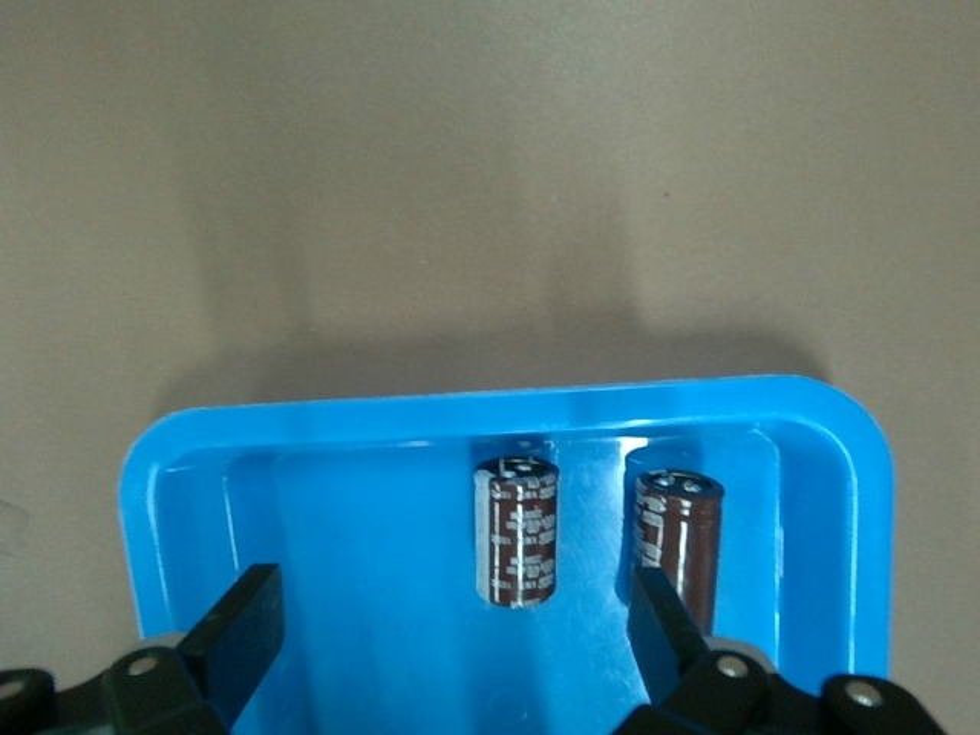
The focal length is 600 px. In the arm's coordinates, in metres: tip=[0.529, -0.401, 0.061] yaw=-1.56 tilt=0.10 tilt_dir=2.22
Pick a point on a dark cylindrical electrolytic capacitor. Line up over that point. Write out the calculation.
Dark cylindrical electrolytic capacitor: at (515, 486)
Where the gripper would land: (474, 535)
Offset right in the image ~ 0.015 m
Offset up in the image ~ 0.020 m
Image right, in the arm's axes = (cos(yaw), sin(yaw)) = (cos(-1.56), sin(-1.56)) = (0.011, -1.000)
Image up, in the arm's axes = (-sin(yaw), cos(yaw)) = (1.000, 0.011)
Move = offset right * image right + offset up * image up = 0.015 * (0.011, -1.000) + 0.020 * (1.000, 0.011) = (0.020, -0.015) m
Goal = tip + move = (0.529, -0.401) + (0.020, -0.015) = (0.549, -0.416) m
Length of the move = sqrt(0.020**2 + (-0.015)**2) = 0.025 m
Lined up before the move (within 0.02 m)? 0.025 >= 0.02, so no
